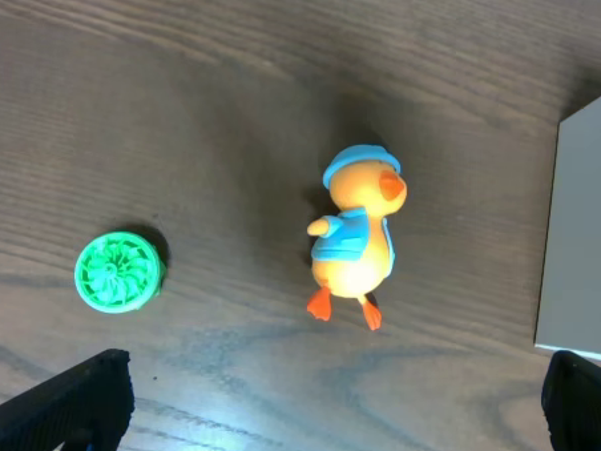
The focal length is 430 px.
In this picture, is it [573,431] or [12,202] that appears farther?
[12,202]

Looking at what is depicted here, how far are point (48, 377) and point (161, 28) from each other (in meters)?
0.265

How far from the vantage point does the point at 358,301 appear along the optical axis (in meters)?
0.313

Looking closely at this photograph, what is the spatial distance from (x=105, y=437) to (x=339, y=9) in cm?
35.4

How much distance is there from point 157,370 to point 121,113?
0.187 meters

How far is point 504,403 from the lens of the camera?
0.306m

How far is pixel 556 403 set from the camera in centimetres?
9.1

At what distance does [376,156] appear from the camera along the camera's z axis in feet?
0.938

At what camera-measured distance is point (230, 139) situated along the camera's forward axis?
33.1 centimetres

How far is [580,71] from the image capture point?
14.11 inches

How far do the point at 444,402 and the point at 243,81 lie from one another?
28.3 cm

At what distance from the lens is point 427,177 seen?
334 millimetres

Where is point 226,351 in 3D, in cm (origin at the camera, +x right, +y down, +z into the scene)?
(-5.0, 8.7, 30.3)

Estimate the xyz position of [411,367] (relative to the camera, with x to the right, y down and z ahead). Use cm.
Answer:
(8.0, 10.3, 30.7)

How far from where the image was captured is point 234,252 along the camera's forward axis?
12.43 inches

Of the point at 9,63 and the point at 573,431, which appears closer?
the point at 573,431

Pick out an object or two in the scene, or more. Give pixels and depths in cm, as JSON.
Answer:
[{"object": "orange duck", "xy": [355, 234], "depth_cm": 27.0}, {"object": "small green disc", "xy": [120, 270], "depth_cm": 28.5}]

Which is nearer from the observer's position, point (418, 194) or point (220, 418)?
point (220, 418)
